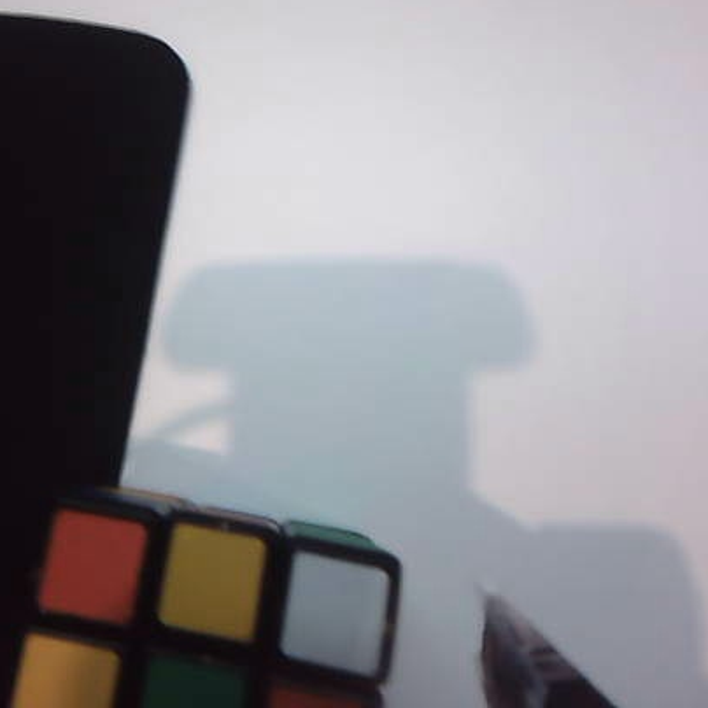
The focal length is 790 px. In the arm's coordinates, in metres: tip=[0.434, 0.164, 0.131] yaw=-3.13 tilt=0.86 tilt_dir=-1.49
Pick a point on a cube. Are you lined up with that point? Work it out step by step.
Cube: at (342, 580)
Spot straight below the gripper: (207, 580)
Gap right in the image: about 0.022 m
Gap up in the image: about 0.001 m
Image right, in the arm's axes = (cos(yaw), sin(yaw)) = (cos(-3.13), sin(-3.13)) = (-1.000, -0.012)
Image up, in the arm's axes = (-sin(yaw), cos(yaw)) = (0.012, -1.000)
Move = gap right * image right + gap up * image up = 0.022 * (-1.000, -0.012) + 0.001 * (0.012, -1.000) = (-0.022, -0.001) m
New position = tip + move = (0.434, 0.164) + (-0.022, -0.001) = (0.412, 0.163) m
Length of the move = sqrt((-0.022)^2 + (-0.001)^2) = 0.022 m
Lined up (within 0.02 m)? 0.022 >= 0.02, so no
